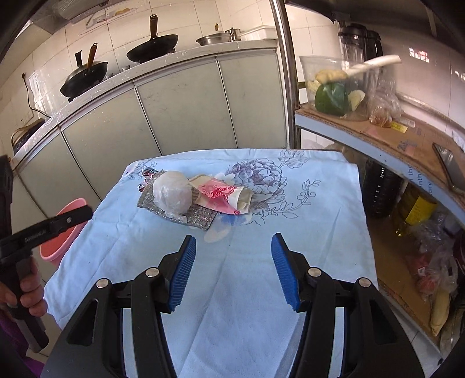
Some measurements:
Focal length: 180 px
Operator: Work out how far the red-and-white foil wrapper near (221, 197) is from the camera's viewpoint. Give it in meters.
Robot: 0.244 meters.
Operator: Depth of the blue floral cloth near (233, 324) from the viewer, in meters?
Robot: 0.141 meters.
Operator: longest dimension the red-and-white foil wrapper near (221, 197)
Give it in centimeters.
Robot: 7.8 centimeters.
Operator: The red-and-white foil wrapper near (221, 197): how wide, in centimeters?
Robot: 4.3 centimeters.
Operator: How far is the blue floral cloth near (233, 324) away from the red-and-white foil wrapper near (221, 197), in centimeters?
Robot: 16.1 centimeters.
